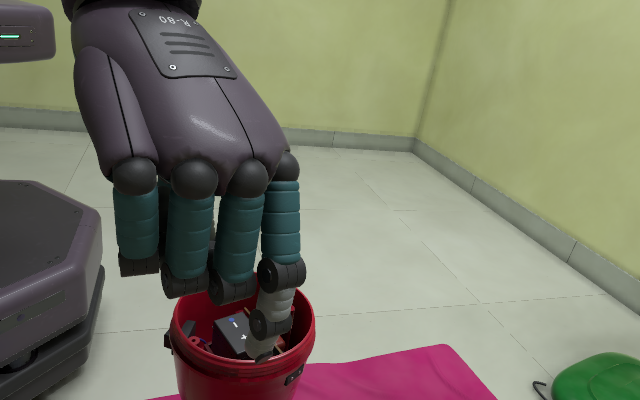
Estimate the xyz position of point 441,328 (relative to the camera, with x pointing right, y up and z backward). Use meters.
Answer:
(0.317, -0.335, -1.122)

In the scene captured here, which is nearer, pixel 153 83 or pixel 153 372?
pixel 153 83

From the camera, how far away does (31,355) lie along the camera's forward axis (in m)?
0.70

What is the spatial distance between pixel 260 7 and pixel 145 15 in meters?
2.03

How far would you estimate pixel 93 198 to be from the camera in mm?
1454

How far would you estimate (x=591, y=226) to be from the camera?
149.8 centimetres

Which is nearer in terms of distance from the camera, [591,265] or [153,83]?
[153,83]

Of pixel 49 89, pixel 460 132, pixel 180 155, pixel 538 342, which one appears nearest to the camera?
pixel 180 155

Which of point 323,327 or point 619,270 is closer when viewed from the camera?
point 323,327

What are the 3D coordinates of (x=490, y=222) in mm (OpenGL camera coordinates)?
(720, -95, -1816)

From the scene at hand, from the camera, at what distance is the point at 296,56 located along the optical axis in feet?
7.09

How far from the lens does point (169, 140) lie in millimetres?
152

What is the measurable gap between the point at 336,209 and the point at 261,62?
2.987ft

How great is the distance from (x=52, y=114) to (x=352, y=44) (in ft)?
4.80

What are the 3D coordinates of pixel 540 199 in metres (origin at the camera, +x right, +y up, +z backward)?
(0.875, 0.002, -1.705)

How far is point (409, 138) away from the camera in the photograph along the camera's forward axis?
100.58 inches

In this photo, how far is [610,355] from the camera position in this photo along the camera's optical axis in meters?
1.07

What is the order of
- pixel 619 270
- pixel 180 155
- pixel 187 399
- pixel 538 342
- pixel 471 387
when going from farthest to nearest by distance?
pixel 619 270
pixel 538 342
pixel 471 387
pixel 187 399
pixel 180 155

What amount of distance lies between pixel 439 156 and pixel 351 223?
96.3 centimetres

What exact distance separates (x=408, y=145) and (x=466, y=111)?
0.49 metres

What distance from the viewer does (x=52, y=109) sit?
1.94 meters

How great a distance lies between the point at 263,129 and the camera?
174mm

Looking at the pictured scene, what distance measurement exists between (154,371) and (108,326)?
173mm
